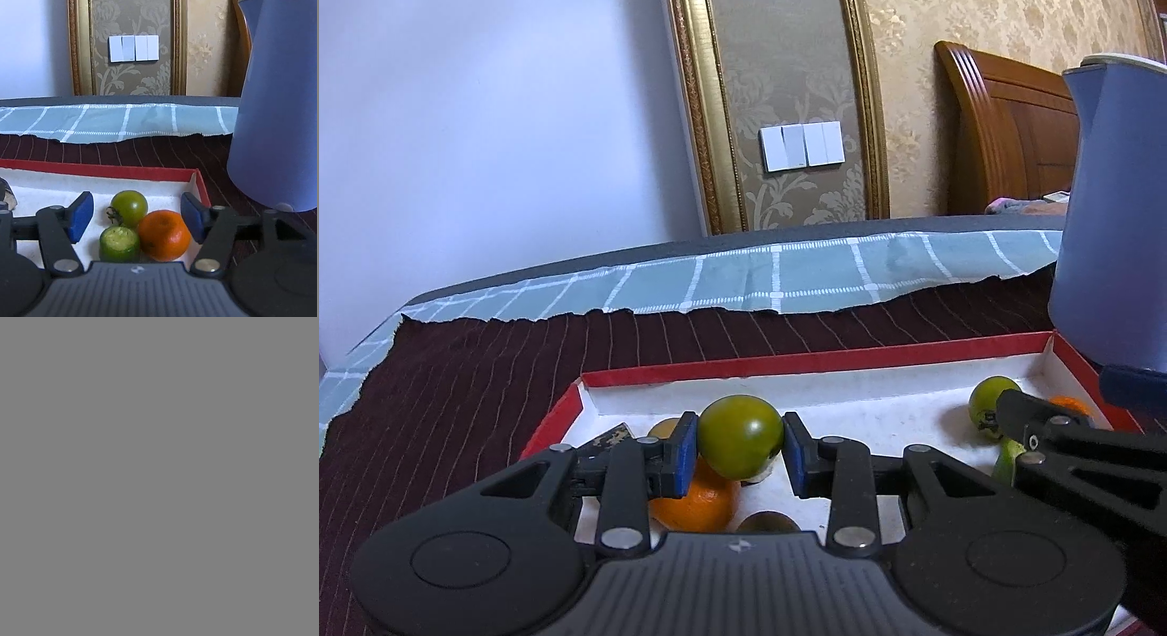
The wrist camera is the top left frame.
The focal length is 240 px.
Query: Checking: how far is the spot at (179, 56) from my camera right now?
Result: It's about 82.2 cm away.
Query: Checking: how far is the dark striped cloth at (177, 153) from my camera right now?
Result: It's about 33.3 cm away.
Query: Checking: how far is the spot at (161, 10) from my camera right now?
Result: It's about 72.4 cm away.
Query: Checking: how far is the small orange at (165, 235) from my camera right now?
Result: It's about 17.4 cm away.
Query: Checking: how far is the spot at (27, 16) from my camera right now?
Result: It's about 65.8 cm away.
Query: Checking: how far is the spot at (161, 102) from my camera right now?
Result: It's about 52.2 cm away.
